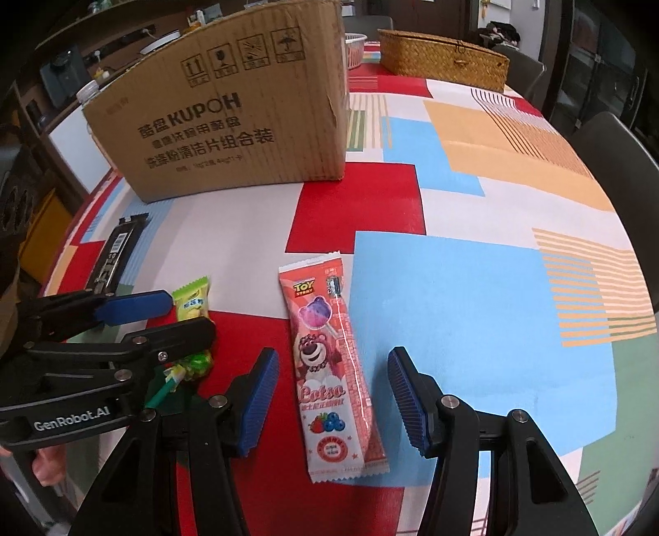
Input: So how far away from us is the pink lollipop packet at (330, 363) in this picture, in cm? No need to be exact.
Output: 12 cm
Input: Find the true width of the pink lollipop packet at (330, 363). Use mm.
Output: 33 mm
